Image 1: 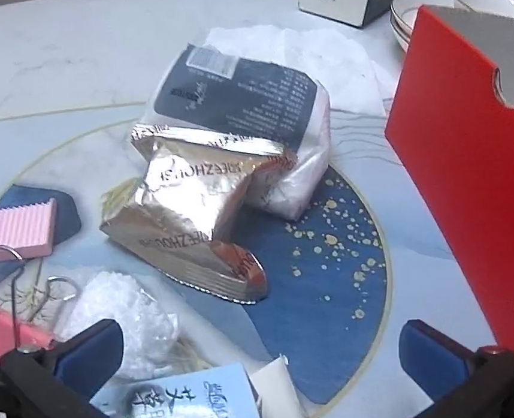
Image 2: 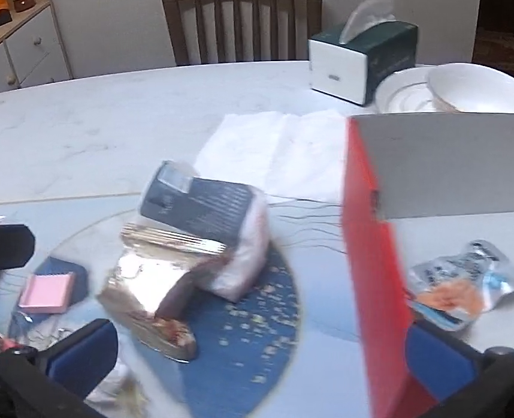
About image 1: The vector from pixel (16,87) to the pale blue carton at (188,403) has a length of 338 mm.
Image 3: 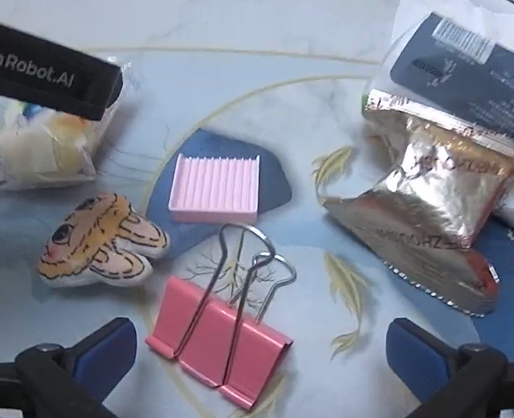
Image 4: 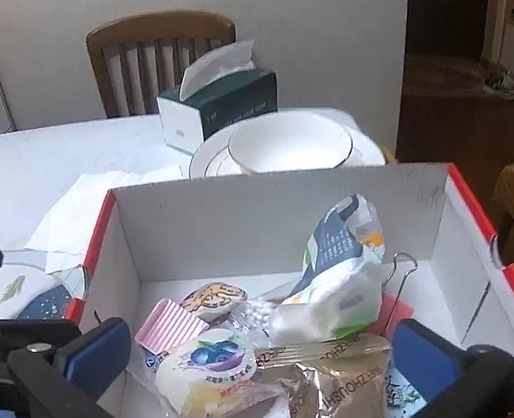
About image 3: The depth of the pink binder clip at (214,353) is 162 mm.
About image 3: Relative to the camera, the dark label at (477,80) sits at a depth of 204 mm.
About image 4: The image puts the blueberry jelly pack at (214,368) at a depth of 257 mm.
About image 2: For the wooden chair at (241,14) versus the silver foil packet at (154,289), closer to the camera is the silver foil packet.
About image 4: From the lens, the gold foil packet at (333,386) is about 229 mm away.
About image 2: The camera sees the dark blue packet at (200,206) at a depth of 337 mm.
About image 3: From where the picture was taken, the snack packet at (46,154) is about 196 mm away.
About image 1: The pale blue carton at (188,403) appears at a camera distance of 151 mm.
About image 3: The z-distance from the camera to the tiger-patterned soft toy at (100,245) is 172 mm.
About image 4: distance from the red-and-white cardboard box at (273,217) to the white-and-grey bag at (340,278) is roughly 119 mm
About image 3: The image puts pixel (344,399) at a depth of 165 mm.
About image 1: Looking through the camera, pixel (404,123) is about 300 mm away.
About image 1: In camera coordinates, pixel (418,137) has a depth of 284 mm.
